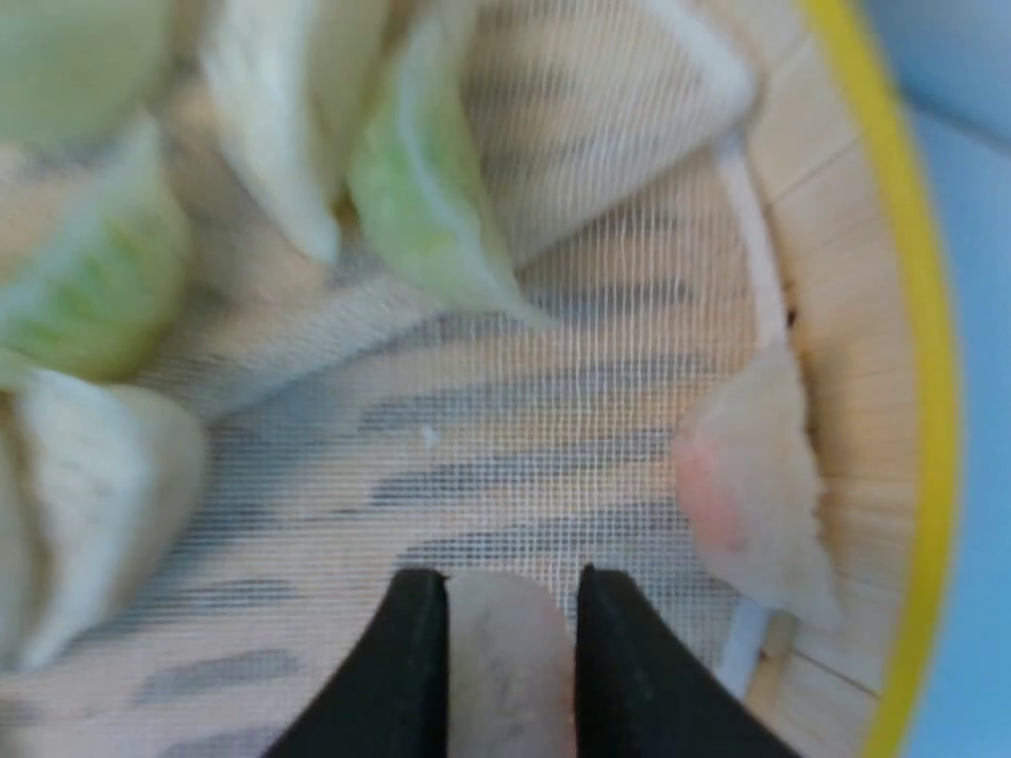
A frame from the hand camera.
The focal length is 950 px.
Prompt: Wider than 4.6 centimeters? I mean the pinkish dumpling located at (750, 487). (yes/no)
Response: No.

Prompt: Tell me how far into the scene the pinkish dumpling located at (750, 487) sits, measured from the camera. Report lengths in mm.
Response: About 164 millimeters.

